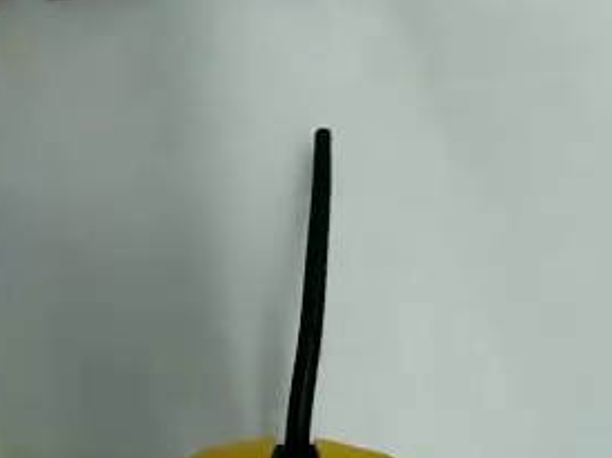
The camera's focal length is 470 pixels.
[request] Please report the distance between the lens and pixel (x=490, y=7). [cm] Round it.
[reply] 22cm
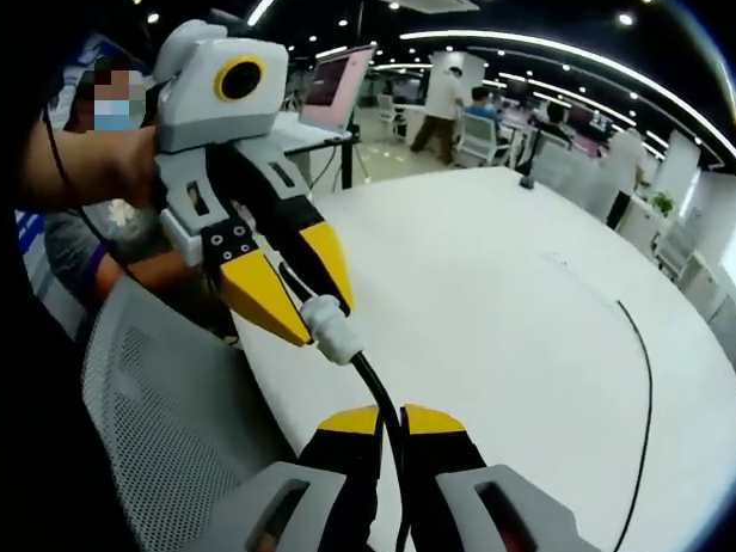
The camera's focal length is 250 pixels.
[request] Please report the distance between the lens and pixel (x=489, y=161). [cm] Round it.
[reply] 237cm
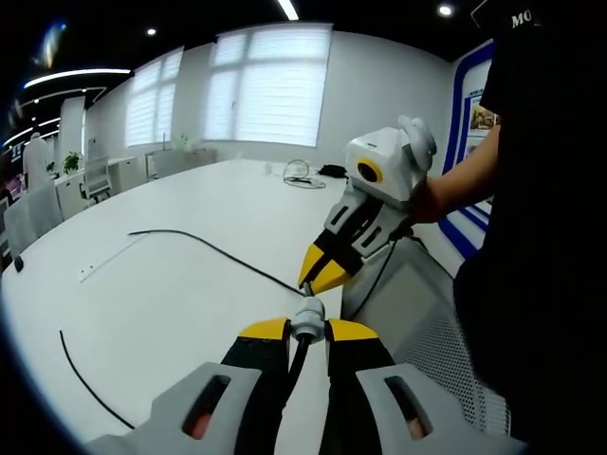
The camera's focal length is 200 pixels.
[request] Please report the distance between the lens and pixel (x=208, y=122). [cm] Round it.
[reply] 244cm
